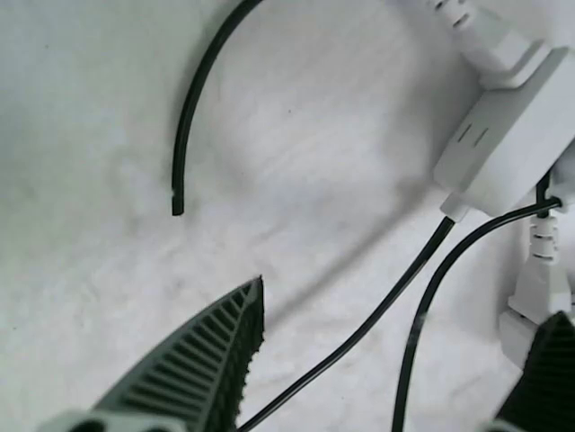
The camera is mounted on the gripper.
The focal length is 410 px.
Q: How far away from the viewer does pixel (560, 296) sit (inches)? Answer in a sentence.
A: The camera's distance to pixel (560, 296) comes out to 5.8 in.
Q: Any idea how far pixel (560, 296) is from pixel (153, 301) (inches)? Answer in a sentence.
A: Measured in 3D, the distance from pixel (560, 296) to pixel (153, 301) is 5.9 in.
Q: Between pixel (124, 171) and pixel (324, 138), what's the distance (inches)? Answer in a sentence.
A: A straight line from pixel (124, 171) to pixel (324, 138) would be 2.9 in long.
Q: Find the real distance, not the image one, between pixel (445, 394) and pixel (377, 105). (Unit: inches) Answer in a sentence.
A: The real-world distance between pixel (445, 394) and pixel (377, 105) is approximately 5.1 in.
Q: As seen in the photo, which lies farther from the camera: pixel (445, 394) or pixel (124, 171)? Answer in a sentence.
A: Between pixel (445, 394) and pixel (124, 171), the one lying at greater depth is pixel (445, 394).
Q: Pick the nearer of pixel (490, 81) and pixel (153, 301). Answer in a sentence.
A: For pixel (490, 81) versus pixel (153, 301), closer to the camera is pixel (490, 81).
